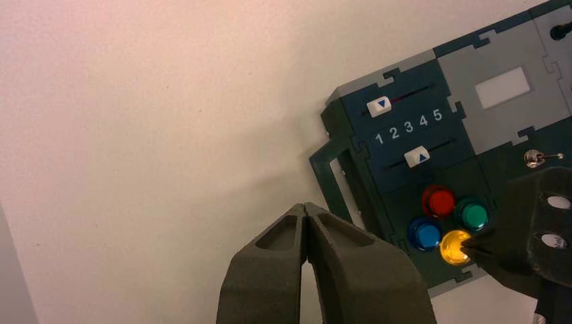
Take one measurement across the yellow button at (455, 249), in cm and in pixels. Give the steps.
Actual size ≈ 3.4 cm
Edge pixels: (455, 229), (455, 265)
Apparent size = 265 - 229 = 36 px
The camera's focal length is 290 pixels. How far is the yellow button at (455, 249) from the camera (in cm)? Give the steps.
Depth = focal length * actual size / apparent size = 290 * 3.4 / 36 = 27.4 cm
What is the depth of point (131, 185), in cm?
36.1
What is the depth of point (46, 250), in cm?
36.1
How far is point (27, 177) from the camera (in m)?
0.361
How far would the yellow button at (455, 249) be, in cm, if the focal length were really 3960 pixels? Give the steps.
Depth = focal length * actual size / apparent size = 3960 * 3.4 / 36 = 374.0 cm
